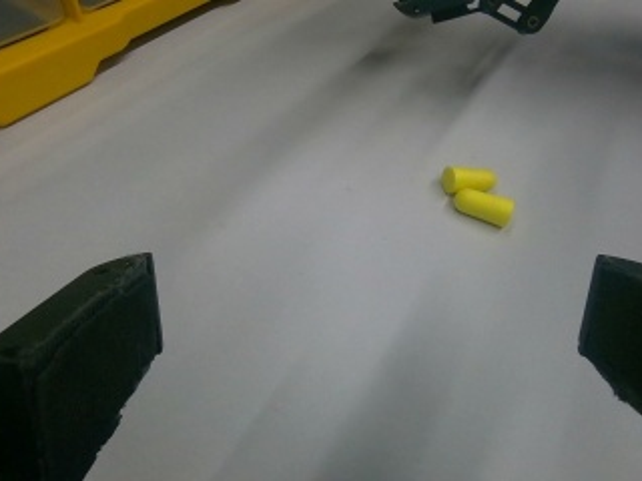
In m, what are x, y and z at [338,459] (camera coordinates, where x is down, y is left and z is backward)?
(0.066, -0.005, -0.131)

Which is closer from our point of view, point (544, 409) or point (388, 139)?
point (544, 409)

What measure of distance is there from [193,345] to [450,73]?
22.6cm

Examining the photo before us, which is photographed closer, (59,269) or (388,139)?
(59,269)

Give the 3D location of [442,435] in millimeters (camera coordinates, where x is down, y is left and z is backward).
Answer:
(62, -39, -138)

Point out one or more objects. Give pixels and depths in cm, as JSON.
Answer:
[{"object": "earplugs", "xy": [478, 193], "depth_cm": 19.1}]

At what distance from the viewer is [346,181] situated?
203 millimetres

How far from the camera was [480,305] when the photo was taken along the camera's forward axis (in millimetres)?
169

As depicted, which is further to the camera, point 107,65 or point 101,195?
point 107,65

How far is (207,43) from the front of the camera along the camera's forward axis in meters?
0.264

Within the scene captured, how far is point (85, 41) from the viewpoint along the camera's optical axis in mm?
214

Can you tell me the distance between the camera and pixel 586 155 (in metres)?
0.235

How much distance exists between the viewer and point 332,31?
28.9 centimetres

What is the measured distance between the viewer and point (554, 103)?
10.38 inches

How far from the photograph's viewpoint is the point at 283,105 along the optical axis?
0.768 feet

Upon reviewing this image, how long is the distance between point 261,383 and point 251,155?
0.110 metres

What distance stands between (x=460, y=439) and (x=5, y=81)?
232 millimetres

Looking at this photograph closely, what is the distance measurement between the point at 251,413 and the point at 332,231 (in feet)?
0.262
